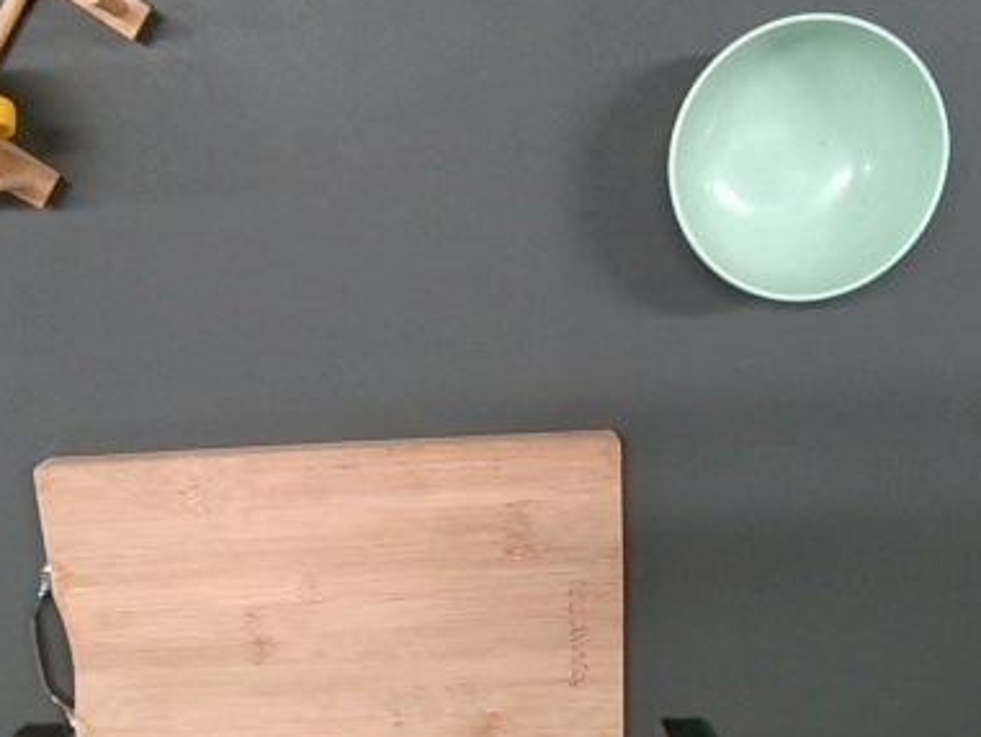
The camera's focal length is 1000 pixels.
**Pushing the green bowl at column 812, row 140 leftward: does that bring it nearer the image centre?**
yes

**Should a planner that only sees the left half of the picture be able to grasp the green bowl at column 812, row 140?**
no

